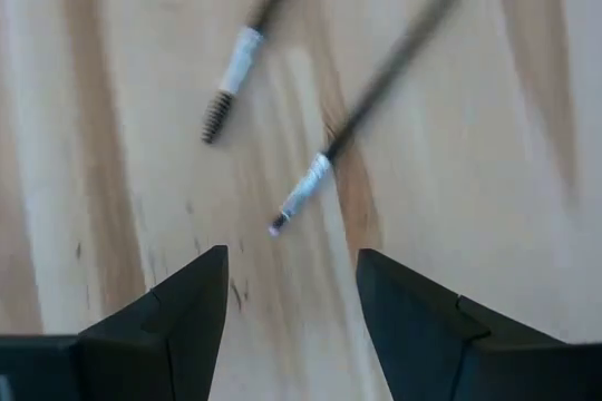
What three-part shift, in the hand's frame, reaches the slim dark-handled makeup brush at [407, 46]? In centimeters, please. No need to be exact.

Right 5 centimetres / up 7 centimetres / forward 9 centimetres.

